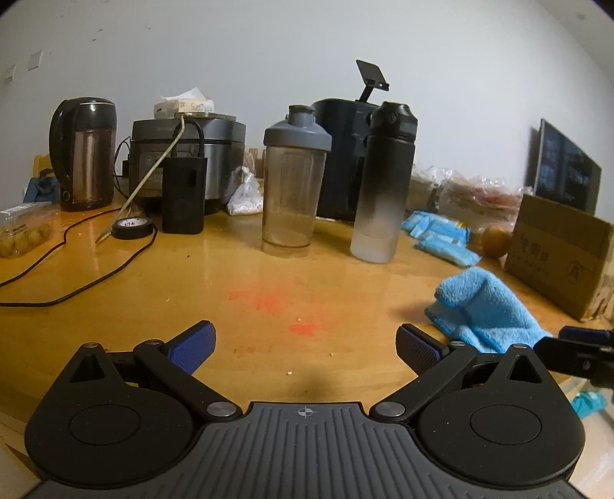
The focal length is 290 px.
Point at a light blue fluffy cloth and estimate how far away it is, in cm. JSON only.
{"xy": [476, 311], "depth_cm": 23.5}
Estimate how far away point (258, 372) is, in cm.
18.9
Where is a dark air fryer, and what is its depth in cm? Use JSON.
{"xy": [342, 118], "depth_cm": 59.3}
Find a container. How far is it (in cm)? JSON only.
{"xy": [297, 144], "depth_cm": 34.5}
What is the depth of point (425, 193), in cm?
80.1
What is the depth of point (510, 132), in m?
1.08
